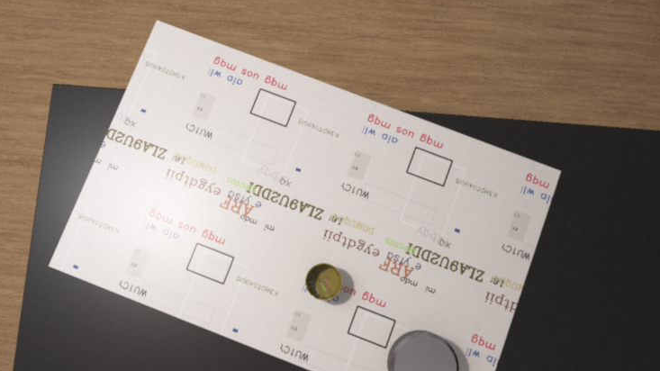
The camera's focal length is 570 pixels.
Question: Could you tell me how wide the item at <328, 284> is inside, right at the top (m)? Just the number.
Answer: 0.044

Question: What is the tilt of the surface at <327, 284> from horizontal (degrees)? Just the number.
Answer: 0

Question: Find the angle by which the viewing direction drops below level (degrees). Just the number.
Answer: 81

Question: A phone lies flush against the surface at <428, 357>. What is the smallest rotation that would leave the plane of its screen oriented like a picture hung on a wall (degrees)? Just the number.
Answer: 90

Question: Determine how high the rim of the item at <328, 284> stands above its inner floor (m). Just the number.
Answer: 0.028

